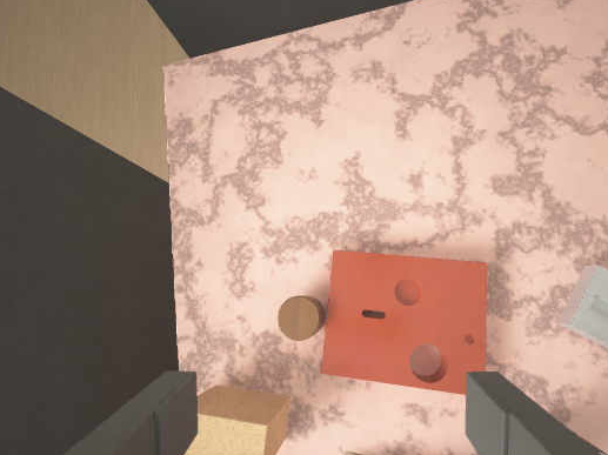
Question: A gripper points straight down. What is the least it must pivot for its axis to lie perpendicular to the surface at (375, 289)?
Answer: About 0 deg

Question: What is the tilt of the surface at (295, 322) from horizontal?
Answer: About 0 deg

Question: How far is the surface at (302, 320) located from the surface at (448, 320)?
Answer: About 145 mm

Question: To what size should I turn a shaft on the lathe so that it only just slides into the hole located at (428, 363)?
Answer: About 36 mm

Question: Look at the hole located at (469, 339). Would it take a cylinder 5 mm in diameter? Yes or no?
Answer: Yes

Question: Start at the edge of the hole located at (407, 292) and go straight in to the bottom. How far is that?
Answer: About 6 mm

